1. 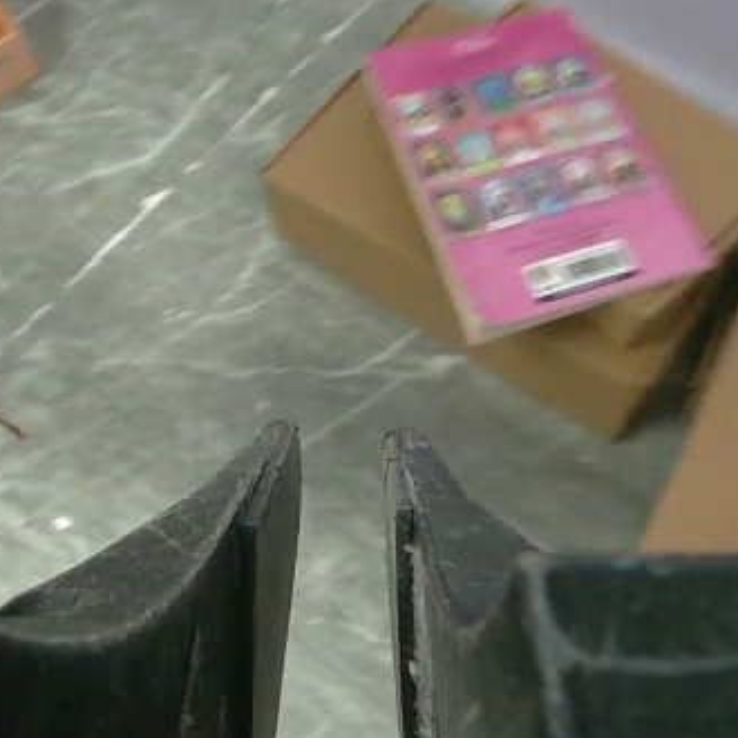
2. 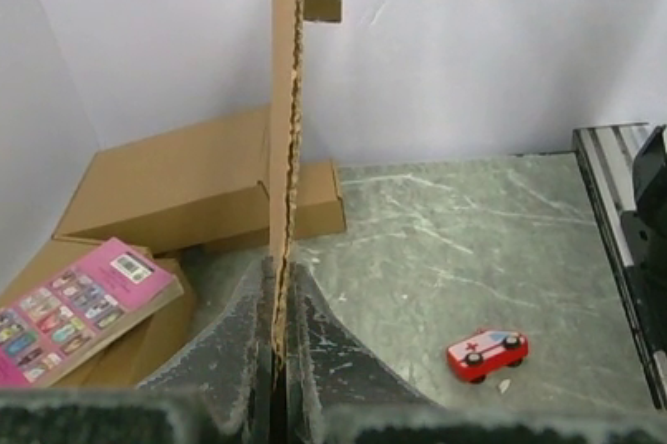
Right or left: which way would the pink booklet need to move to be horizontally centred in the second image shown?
right
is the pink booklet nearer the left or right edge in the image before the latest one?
right
